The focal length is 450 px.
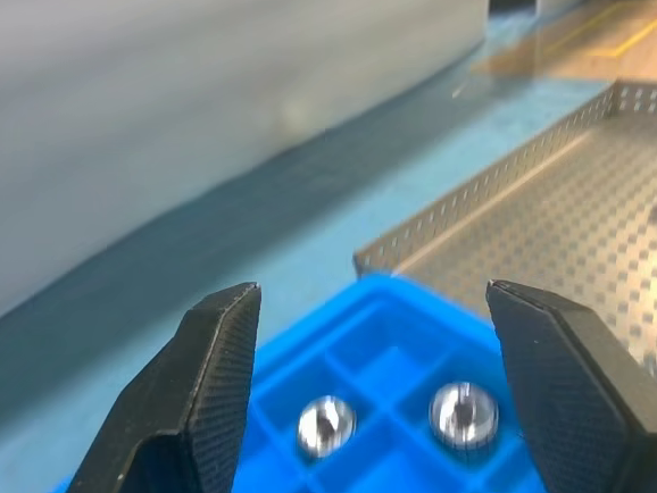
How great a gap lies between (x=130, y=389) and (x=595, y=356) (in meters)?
0.071

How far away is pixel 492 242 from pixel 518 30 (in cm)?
77.8

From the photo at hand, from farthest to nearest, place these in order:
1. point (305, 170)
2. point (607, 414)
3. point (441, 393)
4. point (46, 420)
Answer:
point (305, 170) > point (46, 420) > point (441, 393) > point (607, 414)

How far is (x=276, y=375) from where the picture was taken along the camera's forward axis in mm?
253

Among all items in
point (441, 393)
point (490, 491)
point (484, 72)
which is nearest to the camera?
point (490, 491)

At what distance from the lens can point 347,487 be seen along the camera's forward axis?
21.7 cm

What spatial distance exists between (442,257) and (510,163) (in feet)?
0.445

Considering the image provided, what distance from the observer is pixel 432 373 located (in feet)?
0.792

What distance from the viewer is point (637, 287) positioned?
306mm

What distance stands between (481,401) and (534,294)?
0.162 m

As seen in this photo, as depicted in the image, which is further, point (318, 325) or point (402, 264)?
point (402, 264)

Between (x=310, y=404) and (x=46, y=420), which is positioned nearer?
(x=310, y=404)

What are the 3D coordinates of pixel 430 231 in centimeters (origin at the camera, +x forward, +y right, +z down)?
(40.1, 9.2, -1.3)

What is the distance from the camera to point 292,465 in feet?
0.746

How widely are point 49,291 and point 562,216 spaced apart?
535mm

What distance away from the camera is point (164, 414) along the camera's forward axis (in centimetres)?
6.1

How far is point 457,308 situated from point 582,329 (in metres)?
0.183

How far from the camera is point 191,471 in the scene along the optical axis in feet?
0.201

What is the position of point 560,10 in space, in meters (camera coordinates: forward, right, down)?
(0.999, 0.520, -0.529)

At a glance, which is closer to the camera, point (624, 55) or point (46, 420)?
point (46, 420)

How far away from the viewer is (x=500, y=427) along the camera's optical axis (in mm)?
222

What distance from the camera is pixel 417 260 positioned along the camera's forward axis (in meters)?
0.393

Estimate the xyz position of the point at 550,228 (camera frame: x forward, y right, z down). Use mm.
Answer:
(386, 193, -15)
